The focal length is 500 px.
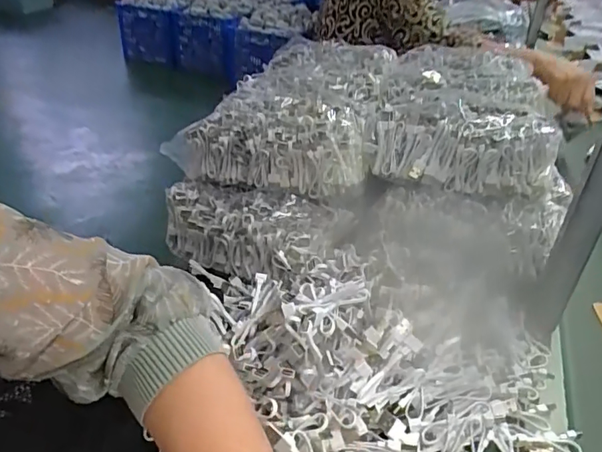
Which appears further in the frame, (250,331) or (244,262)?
(244,262)

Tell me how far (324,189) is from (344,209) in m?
0.036

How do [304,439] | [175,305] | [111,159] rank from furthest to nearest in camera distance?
1. [111,159]
2. [304,439]
3. [175,305]

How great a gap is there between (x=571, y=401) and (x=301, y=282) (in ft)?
1.031

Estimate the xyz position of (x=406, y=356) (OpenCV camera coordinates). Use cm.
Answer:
(8.2, 10.2, 38.9)

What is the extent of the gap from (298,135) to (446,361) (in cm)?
28.2

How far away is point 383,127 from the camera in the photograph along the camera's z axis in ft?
1.948

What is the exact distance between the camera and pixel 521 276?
22.46 inches

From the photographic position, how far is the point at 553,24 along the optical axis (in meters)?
1.959

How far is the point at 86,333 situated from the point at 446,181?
1.467 ft

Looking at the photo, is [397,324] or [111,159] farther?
[111,159]

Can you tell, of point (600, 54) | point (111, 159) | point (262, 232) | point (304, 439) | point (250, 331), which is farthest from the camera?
point (111, 159)

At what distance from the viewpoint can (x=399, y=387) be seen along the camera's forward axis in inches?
15.39

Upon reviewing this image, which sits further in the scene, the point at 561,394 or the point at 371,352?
the point at 561,394

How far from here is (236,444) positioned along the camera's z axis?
273 millimetres

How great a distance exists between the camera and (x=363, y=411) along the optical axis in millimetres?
374

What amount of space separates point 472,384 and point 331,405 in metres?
0.121

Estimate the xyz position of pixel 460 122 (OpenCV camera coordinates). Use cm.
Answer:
(18.4, -11.9, 57.3)

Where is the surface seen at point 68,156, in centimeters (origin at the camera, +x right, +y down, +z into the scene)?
(-108.4, -32.3, 231.6)

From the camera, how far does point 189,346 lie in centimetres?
31.8

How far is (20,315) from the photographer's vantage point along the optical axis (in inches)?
9.42

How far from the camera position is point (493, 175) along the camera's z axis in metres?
0.587

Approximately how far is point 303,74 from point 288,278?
368 millimetres
